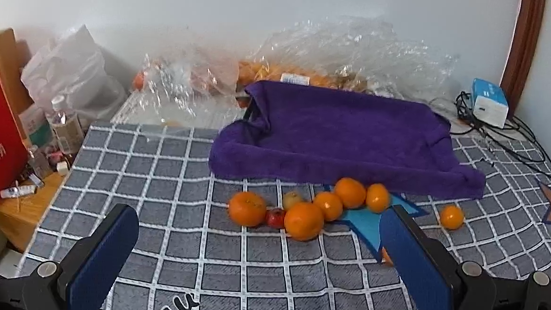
### In the real world, how wide is the big round orange seen at (305,221)? Tell me briefly.
Just about 4.2 cm.

### I'm trying to tell which is farther from the camera, the fluffy purple towel seen at (300,133) or the big round orange seen at (305,221). Answer in a sentence.
The fluffy purple towel lies farther out.

